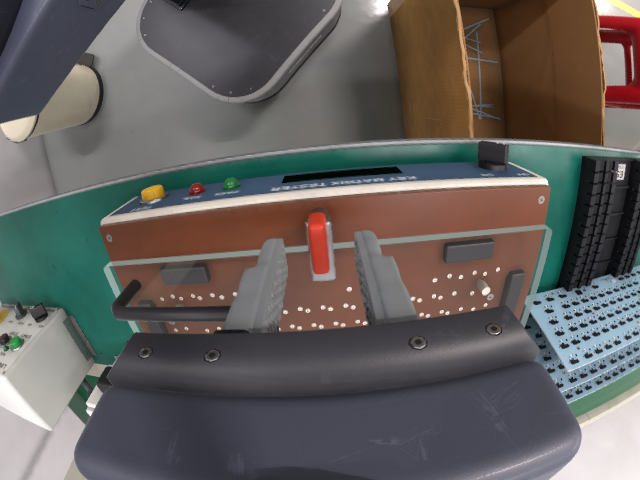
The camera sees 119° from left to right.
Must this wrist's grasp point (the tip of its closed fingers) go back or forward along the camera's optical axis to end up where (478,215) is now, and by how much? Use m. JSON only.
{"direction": "forward", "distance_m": 0.050}

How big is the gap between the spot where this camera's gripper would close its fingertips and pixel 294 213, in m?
0.060

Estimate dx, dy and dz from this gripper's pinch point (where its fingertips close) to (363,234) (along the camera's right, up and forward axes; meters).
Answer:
(0.022, 0.009, -0.011)

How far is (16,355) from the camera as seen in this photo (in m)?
0.260

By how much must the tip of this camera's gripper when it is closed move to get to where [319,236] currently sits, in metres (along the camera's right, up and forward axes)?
(0.000, 0.008, 0.000)

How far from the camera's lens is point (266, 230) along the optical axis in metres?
0.221

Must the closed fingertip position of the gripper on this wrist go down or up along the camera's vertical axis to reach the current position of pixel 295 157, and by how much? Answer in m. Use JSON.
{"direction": "up", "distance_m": 0.083}

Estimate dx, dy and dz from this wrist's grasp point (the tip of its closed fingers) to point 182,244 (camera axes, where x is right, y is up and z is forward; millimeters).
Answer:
(-109, 2, 63)

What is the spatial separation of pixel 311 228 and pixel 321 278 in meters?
0.050

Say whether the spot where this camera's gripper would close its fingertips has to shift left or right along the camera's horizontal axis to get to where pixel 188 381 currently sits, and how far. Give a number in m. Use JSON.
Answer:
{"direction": "left", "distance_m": 0.031}

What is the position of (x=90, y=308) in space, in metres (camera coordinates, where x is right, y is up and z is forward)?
(-0.350, -0.105, 0.370)

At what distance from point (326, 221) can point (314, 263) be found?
0.028m

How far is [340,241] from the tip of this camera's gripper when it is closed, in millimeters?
63

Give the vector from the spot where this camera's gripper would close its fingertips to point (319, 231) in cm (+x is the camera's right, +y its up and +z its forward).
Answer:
(0.0, 1.0, -0.1)

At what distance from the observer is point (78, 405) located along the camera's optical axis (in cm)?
49.0

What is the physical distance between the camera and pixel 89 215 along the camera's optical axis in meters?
0.304

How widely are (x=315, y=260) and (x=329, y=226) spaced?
0.025m

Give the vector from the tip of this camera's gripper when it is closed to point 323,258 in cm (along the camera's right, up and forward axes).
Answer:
(0.2, -0.4, 0.6)

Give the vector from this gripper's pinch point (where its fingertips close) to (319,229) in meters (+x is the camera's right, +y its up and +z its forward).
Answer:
(0.000, 0.011, -0.001)

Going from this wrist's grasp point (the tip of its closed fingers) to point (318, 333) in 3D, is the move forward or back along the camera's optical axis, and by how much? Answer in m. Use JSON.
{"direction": "back", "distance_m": 0.089}
